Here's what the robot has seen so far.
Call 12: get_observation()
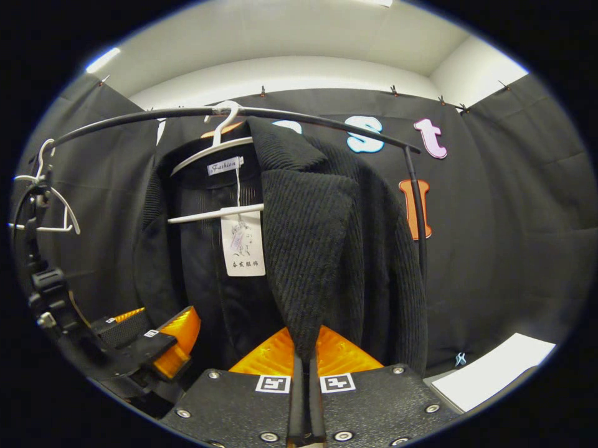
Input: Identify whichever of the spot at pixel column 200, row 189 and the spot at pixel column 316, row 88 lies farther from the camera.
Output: The spot at pixel column 316, row 88, it's more distant.
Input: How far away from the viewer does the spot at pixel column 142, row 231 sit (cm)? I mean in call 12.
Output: Somewhere near 21.5 cm.
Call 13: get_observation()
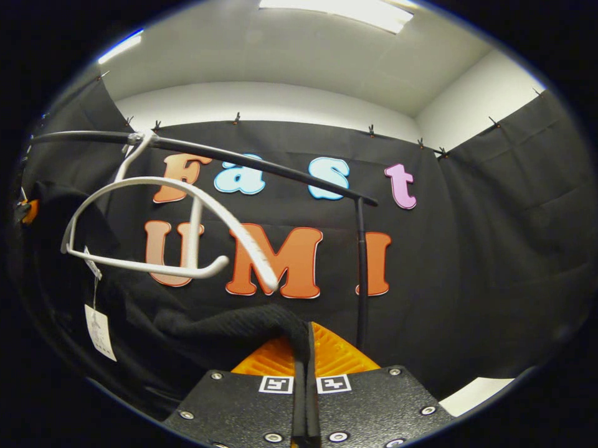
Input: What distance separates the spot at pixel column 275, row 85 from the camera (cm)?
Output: The camera is 124.5 cm from the spot at pixel column 275, row 85.
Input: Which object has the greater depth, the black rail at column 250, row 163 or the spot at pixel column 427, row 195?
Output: The spot at pixel column 427, row 195 is farther.
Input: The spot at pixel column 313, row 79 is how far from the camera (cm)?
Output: Its depth is about 131.0 cm.
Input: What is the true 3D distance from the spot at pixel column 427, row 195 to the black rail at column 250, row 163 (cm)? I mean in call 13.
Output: The distance is about 97.6 cm.
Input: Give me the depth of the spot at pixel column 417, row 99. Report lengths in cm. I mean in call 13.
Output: The depth is 134.2 cm.
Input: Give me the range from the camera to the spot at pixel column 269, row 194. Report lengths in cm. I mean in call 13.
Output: It's roughly 85.1 cm from the lens.
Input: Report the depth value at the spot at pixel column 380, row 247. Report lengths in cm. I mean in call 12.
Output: Estimated at 15.1 cm.
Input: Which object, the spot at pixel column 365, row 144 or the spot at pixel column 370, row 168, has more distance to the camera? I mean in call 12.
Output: The spot at pixel column 365, row 144, I'd say.
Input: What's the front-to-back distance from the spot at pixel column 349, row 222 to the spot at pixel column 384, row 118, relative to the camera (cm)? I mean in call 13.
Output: Looks like 58.3 cm.
